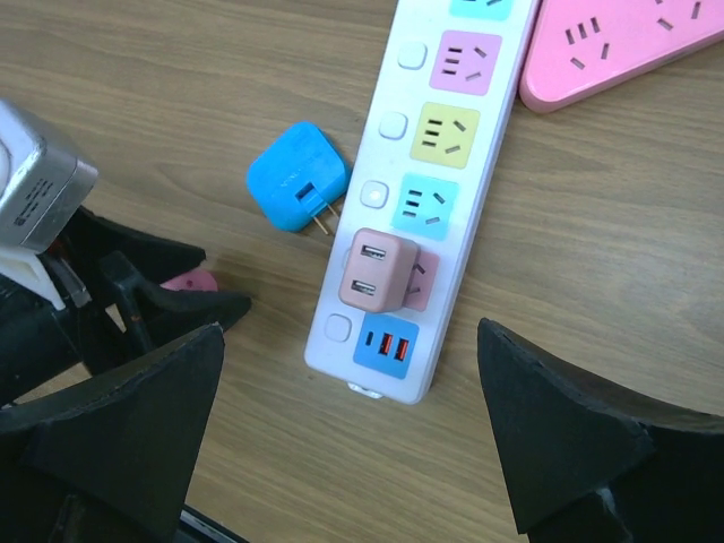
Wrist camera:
Checking: how far is pixel (328, 218) from my camera right now in cm? Answer: 30.9
does the beige USB charger @ (378, 269) exceed 39 cm in distance from the camera
(Y/N) Answer: N
Does pixel (29, 273) appear closer to the camera than the pink socket block @ (612, 51) in this picture? (Y/N) Answer: Y
Distance from the pink socket block @ (612, 51) to pixel (175, 149) in cm? Answer: 30.2
Distance of pixel (175, 149) from camera < 70 cm? (Y/N) Answer: Y
What's the z-distance of pixel (147, 525) from the camera in cm? Answer: 9.9
Can you tell how far pixel (322, 332) is from the camera in cm? Answer: 27.7
